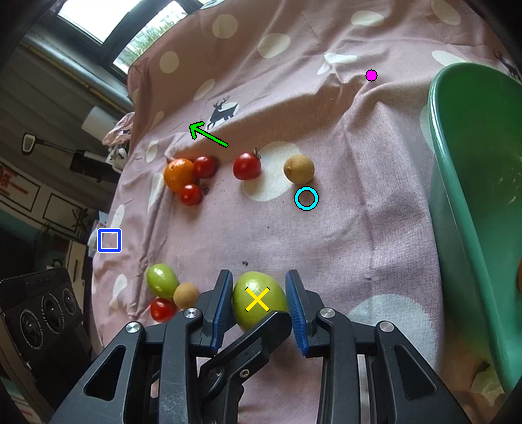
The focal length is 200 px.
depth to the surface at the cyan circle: 16 centimeters
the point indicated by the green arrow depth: 33 centimeters
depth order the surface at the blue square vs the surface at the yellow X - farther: the surface at the blue square
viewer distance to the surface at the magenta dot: 13 centimeters
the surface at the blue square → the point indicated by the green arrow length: 31 centimeters
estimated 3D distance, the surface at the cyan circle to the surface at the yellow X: 9 centimeters
